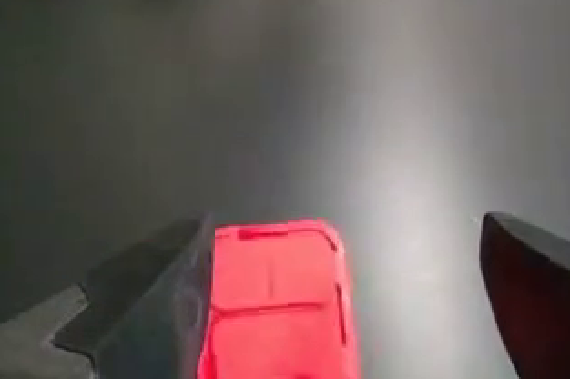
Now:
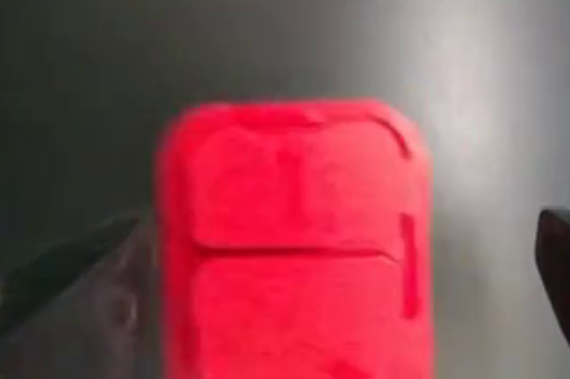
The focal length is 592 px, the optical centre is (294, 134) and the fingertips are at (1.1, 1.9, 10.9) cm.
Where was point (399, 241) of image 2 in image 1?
[333, 299]
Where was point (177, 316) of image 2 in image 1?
[206, 345]
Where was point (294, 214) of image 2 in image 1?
[271, 286]
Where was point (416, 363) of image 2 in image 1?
[349, 375]
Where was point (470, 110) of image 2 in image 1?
[374, 218]
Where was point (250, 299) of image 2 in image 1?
[248, 340]
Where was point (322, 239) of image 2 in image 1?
[288, 300]
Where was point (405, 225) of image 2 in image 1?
[336, 289]
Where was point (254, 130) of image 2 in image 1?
[247, 239]
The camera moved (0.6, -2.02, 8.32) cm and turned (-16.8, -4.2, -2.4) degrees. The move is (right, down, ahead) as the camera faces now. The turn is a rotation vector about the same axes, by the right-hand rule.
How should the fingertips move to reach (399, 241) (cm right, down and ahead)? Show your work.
Match in image 1: (333, 299)
Lens distortion: small
With the camera's turn undone = (333, 299) rotated by (16.8, 4.2, 2.4) degrees = (372, 124)
Parallax in y = 124 - 241 = -117 px
Pixels from centre = 124 - 134 = -10 px
Depth = (focal length · move down - pixels from centre · move ahead) / parallax = (592 · (-2.02) - (-10) · 8.32) / (-117) = (-1195.84 - (-83.2)) / (-117) = -1112.64 / (-117) = 9.5 cm
Right of the camera = (x - centre x) · depth / focal length = (399 - 294) · 9.5 / 592 = 1.7 cm
Down from the camera = (y - centre y) · depth / focal length = (241 - 134) · 9.5 / 592 = 1.7 cm
From the fingertips = (right, down, depth) - fingertips = (1.7, 1.7, 9.5) - (1.1, 1.9, 10.9) = (0.6, -0.2, -1.4) cm
Would the fingertips close on that exact spot? yes
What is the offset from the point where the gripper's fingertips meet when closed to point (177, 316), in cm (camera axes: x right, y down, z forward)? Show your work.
Match in image 1: (206, 345)
Lens distortion: small
With the camera's turn undone = (206, 345) rotated by (16.8, 4.2, 2.4) degrees = (249, 160)
Parallax in y = 160 - 316 = -156 px
Pixels from centre = 160 - 134 = 26 px
Depth = (focal length · move down - pixels from centre · move ahead) / parallax = (592 · (-2.02) - 26 · 8.32) / (-156) = (-1195.84 - 216.32) / (-156) = -1412.16 / (-156) = 9.1 cm
Right of the camera = (x - centre x) · depth / focal length = (177 - 294) · 9.1 / 592 = -1.8 cm
Down from the camera = (y - centre y) · depth / focal length = (316 - 134) · 9.1 / 592 = 2.8 cm
From the fingertips = (right, down, depth) - fingertips = (-1.8, 2.8, 9.1) - (1.1, 1.9, 10.9) = (-2.9, 0.9, -1.8) cm
Would the fingertips close on that exact spot? maybe
